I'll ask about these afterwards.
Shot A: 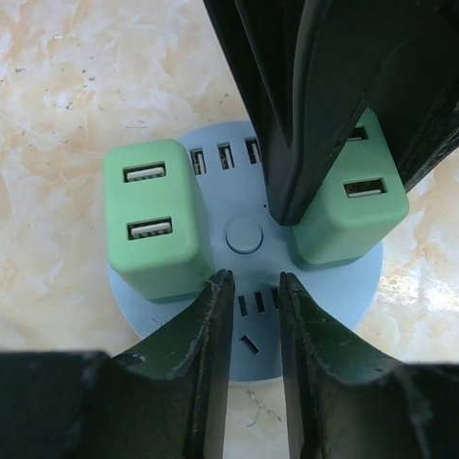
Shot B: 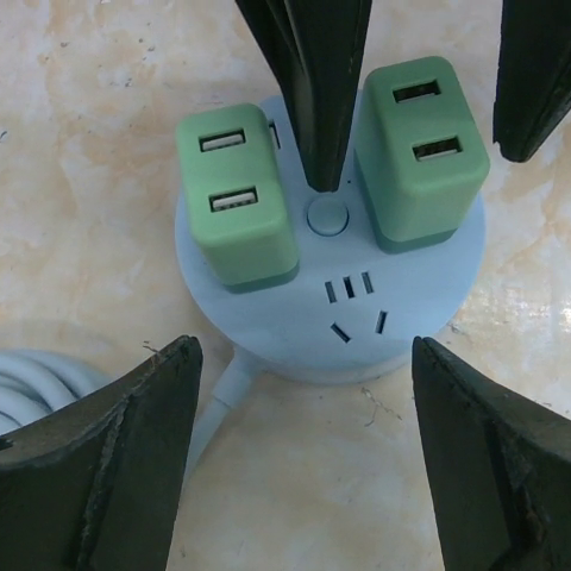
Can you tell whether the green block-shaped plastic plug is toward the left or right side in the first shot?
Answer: Left.
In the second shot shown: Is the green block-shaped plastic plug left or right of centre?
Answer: Right.
